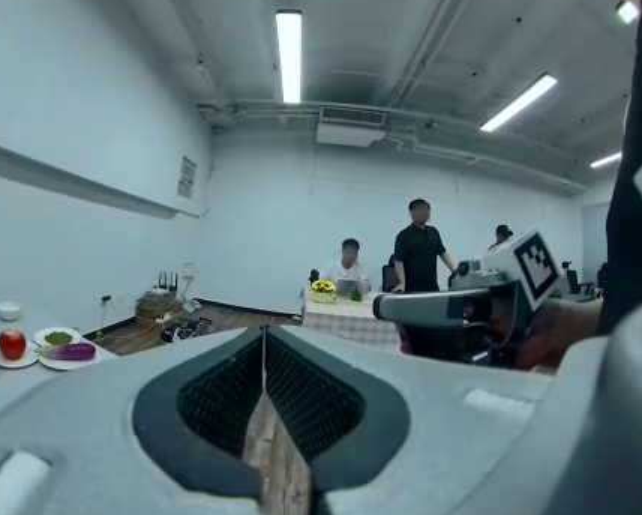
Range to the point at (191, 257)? Around 3.14 m.
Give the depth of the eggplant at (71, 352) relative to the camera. The eggplant at (71, 352) sits about 0.38 m away.
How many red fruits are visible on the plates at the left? There is one red fruit on the plates at the left.
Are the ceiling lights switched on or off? The ceiling lights are switched on.
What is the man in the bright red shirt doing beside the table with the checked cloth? The man standing beside that table is wearing a black shirt, not a bright red one.
